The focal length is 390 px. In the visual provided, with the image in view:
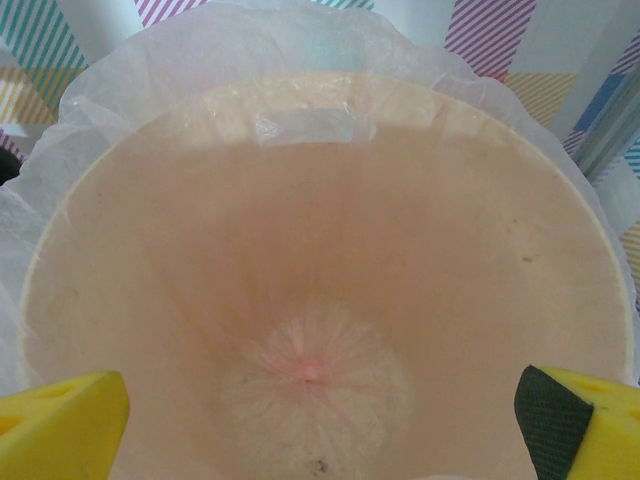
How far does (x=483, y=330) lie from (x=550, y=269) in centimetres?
8.5

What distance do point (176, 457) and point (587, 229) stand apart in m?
0.268

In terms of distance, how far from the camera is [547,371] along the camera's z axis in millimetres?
83

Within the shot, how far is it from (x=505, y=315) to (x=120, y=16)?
1.621ft

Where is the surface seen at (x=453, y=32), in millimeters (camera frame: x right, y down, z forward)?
(158, -239, 445)

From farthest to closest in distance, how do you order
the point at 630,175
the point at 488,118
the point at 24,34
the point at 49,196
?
the point at 630,175, the point at 24,34, the point at 488,118, the point at 49,196

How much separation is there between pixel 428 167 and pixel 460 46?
0.268 metres

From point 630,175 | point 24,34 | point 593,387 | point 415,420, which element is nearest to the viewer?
point 593,387

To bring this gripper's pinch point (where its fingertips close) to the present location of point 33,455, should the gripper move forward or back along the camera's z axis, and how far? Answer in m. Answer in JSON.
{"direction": "back", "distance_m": 0.028}

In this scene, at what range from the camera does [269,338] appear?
455 mm

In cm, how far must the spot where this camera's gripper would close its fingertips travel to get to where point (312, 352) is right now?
36.8

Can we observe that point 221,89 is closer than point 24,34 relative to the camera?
Yes

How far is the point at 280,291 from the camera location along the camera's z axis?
42.3cm

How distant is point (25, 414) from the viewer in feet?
0.227

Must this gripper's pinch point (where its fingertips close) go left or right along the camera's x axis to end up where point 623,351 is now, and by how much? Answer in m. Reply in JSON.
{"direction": "right", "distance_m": 0.121}

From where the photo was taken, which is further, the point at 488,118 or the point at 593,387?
the point at 488,118

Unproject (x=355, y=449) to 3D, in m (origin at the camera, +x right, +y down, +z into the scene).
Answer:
(0.040, 0.210, 0.393)

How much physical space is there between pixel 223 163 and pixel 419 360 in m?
0.269

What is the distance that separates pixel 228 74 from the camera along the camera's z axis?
0.784ft

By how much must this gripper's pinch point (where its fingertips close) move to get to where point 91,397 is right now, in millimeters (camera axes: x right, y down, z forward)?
(-47, -3, -13)

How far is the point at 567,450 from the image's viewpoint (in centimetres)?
7.6

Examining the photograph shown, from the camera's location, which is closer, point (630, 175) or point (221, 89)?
point (221, 89)

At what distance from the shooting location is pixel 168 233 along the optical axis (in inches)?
10.32

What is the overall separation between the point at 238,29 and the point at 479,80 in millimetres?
148

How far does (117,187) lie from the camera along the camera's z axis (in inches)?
8.41

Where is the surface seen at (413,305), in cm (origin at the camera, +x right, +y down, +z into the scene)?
(9.3, 6.0, 37.0)

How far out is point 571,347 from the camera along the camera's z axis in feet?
0.612
